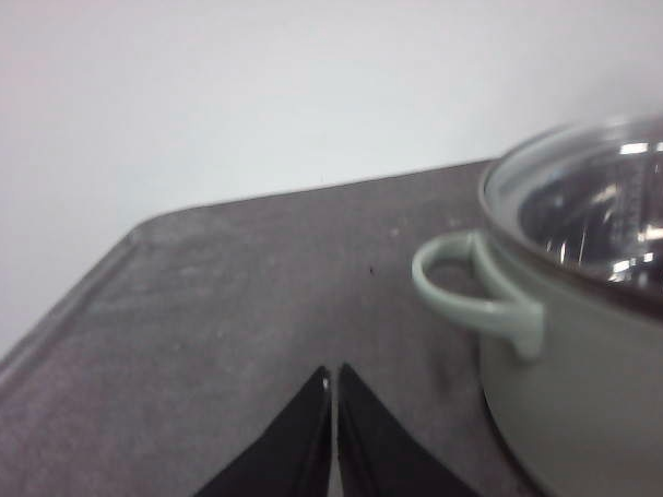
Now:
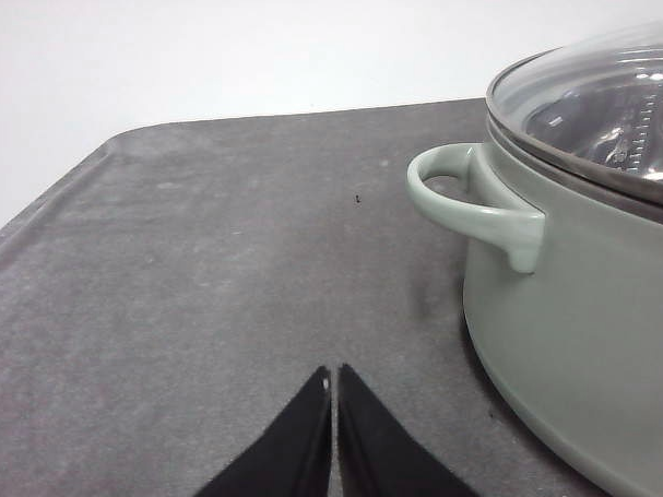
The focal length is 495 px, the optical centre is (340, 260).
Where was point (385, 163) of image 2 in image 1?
[395, 232]
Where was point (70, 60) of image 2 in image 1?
[95, 158]
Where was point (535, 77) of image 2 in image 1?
[525, 162]
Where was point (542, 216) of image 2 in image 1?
[540, 307]
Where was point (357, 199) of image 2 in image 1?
[371, 271]
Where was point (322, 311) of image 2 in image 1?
hidden
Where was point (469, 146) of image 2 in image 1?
[468, 235]
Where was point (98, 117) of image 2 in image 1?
[123, 207]
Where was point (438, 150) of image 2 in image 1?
[438, 242]
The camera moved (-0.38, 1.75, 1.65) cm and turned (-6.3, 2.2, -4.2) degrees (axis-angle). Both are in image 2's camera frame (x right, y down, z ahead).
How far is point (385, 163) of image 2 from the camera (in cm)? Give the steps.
In image 1: (395, 232)
Lens distortion: small
Without the rotation = (395, 232) rotated by (6.3, -2.2, 4.2) degrees = (380, 181)
Parallax in y = 181 - 163 = 18 px
Pixels from centre = 181 - 260 = -79 px
Depth = (focal length * move down - pixels from centre * move ahead) / parallax = (495 * 1.75 - (-79) * 1.65) / 18 = (866.25 - (-130.35)) / 18 = 996.6 / 18 = 55.4 cm
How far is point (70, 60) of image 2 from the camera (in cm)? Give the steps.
In image 1: (95, 158)
Lens distortion: small
Without the rotation = (95, 158) rotated by (6.3, -2.2, 4.2) degrees = (73, 77)
Parallax in y = 77 - 60 = 17 px
Pixels from centre = 77 - 260 = -183 px
Depth = (focal length * move down - pixels from centre * move ahead) / parallax = (495 * 1.75 - (-183) * 1.65) / 17 = (866.25 - (-301.95)) / 17 = 1168.2 / 17 = 68.7 cm
